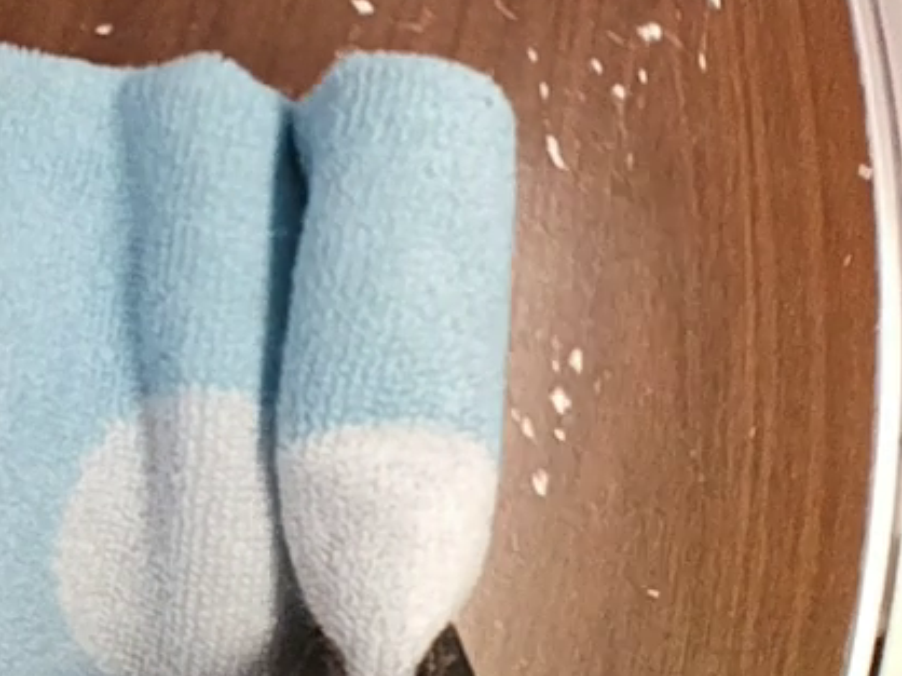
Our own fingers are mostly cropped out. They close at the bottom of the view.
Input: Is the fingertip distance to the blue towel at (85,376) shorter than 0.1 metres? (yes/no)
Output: yes
